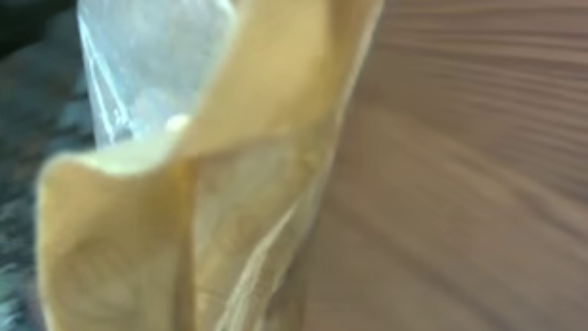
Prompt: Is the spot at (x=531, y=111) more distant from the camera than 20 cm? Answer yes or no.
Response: yes

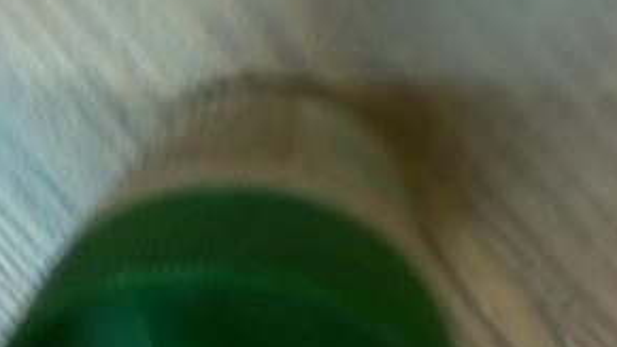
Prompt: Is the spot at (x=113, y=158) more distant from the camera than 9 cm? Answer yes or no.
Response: yes

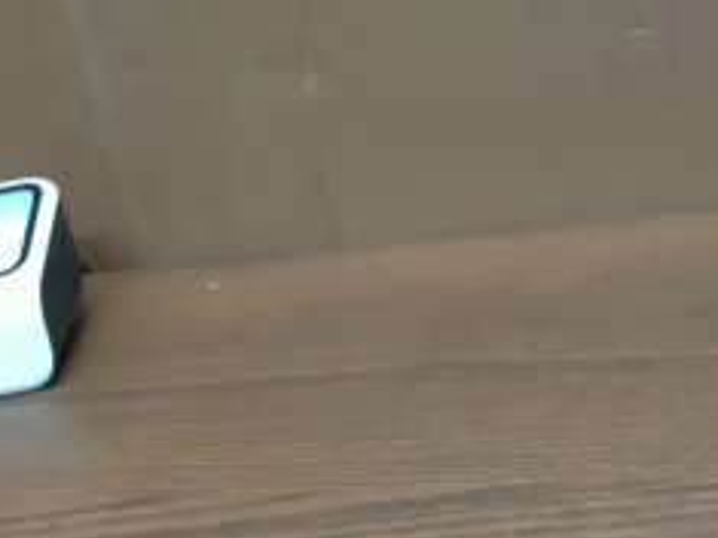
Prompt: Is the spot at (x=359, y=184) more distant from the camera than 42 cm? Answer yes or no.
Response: yes

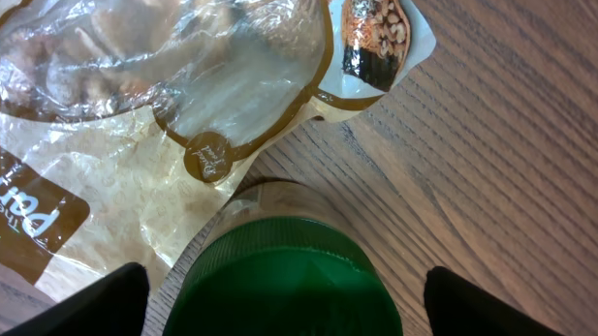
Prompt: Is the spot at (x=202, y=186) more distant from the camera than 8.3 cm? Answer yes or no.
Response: yes

